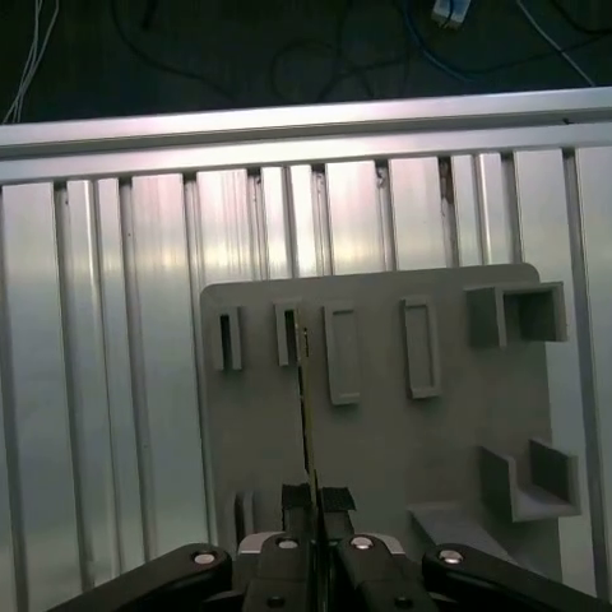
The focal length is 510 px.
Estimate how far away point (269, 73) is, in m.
1.129
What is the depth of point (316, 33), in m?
1.133
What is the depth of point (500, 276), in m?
0.304
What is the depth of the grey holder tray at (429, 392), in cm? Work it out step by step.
Real size ≈ 20.7 cm
Edge pixels: (205, 442), (549, 419)
Size in pixels = √((549 - 205)² + (442 - 419)²) = 345 px
Depth = focal length × real size / size in pixels = 510 × 20.7 / 345 = 30.6 cm
